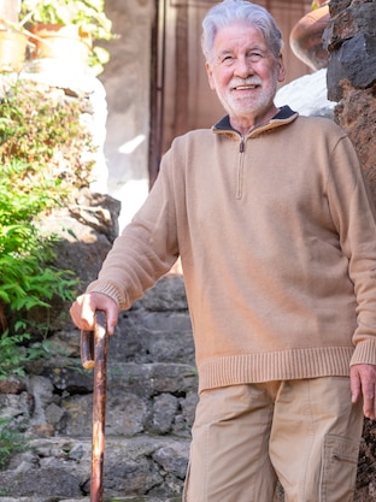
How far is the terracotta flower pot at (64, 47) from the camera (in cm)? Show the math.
Edge pixels: (33, 39), (90, 47)
Actual size ~ 34.0 cm
Size in the image = sqrt((90 - 33)**2 + (47 - 39)**2) = 58 px
Focal length ~ 1000 px
Distance from the camera = focal length * actual size / size in the image = 1000 * 34.0 / 58 = 586.2 cm
